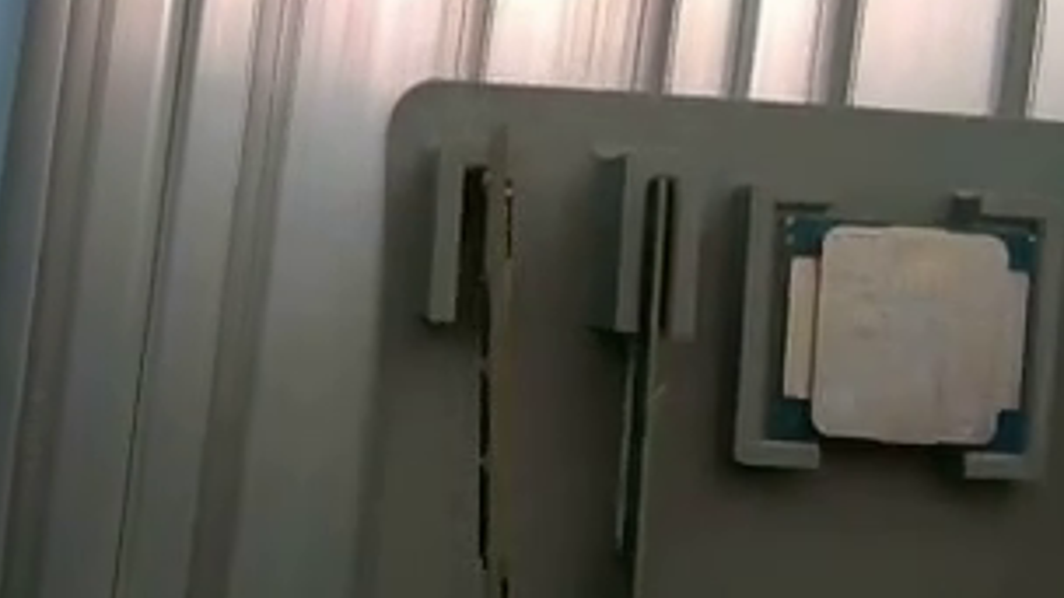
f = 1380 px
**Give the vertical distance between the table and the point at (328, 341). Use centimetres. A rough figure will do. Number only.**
0

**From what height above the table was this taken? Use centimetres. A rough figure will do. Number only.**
29

